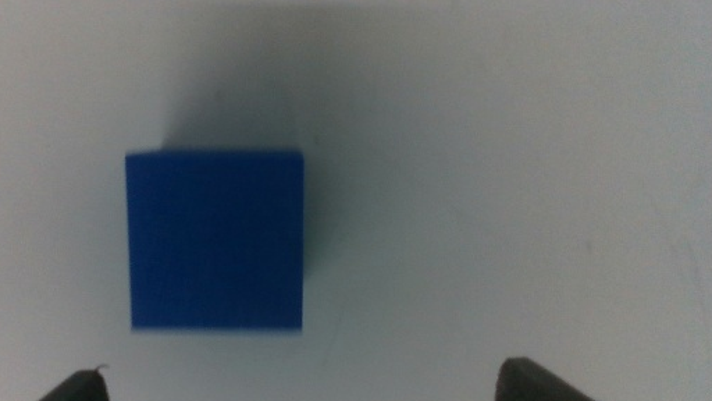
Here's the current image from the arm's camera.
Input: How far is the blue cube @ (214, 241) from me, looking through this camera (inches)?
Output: 6.9 inches.
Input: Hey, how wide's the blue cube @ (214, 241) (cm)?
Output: 4.9 centimetres.
